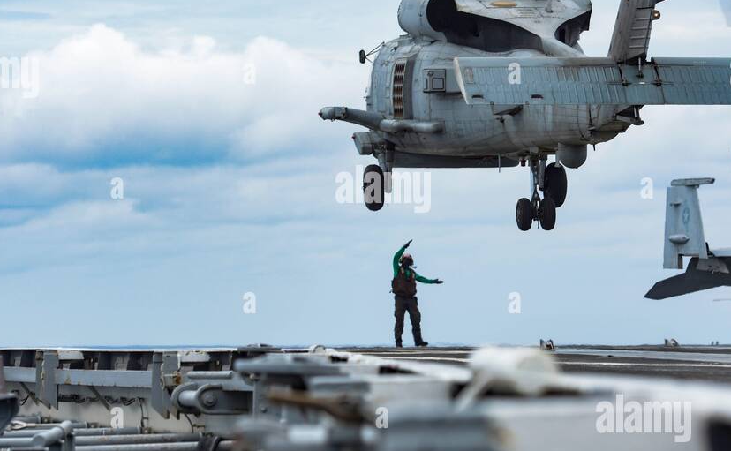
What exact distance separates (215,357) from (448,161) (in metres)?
13.7

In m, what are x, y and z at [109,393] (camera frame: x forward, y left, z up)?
(18.59, 3.73, -2.45)

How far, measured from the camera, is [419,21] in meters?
28.5

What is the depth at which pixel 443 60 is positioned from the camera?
2796 cm

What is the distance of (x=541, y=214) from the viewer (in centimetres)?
2948

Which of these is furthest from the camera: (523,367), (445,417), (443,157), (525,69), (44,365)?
(443,157)

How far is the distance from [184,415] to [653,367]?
6.14 m

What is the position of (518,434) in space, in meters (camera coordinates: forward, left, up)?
(3.48, -0.42, -0.57)

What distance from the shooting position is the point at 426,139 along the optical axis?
28.8 metres

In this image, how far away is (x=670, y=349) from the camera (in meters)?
23.9

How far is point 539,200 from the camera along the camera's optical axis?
97.0ft

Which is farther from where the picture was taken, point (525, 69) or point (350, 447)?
point (525, 69)

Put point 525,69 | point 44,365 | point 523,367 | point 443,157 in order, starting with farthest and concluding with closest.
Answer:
point 443,157, point 525,69, point 44,365, point 523,367

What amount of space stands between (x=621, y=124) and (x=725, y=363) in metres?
11.1

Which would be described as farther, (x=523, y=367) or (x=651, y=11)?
(x=651, y=11)

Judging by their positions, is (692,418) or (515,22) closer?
(692,418)

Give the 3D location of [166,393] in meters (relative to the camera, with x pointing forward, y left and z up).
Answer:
(16.87, 2.64, -2.22)

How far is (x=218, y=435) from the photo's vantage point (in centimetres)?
1620

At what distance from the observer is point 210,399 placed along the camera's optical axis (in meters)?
13.9

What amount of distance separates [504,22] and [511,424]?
24541mm

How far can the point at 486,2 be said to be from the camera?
27908 mm

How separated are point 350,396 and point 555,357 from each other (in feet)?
42.7

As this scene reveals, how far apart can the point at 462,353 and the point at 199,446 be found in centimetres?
576
